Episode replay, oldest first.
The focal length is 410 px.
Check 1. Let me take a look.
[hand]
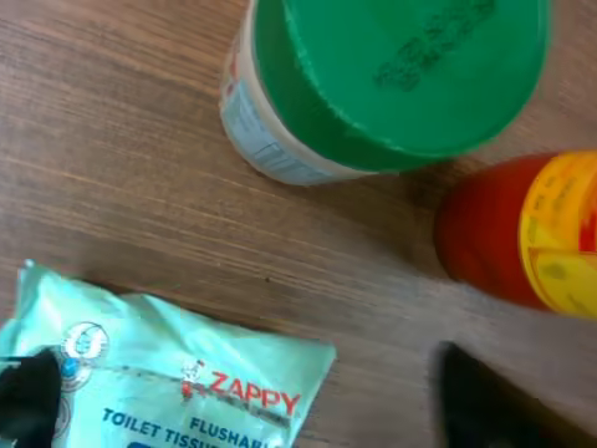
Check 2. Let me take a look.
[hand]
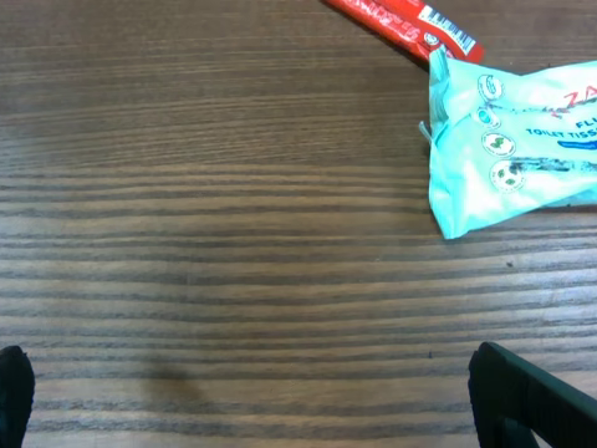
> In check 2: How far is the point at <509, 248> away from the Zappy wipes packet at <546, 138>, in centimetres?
5.1 centimeters
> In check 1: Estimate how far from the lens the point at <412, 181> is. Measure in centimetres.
18.8 centimeters
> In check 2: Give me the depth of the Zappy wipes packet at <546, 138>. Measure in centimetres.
18.4 centimeters
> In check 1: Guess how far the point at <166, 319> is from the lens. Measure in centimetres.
13.8 centimeters
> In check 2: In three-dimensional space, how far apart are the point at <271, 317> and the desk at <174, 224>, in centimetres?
5.8 centimeters
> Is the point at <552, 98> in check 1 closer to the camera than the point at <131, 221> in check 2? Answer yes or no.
no
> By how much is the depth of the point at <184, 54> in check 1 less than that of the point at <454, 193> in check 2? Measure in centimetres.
2.5 centimeters
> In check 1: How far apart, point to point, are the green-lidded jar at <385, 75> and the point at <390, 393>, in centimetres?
14.8 centimeters
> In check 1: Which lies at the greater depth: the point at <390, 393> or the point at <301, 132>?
the point at <390, 393>
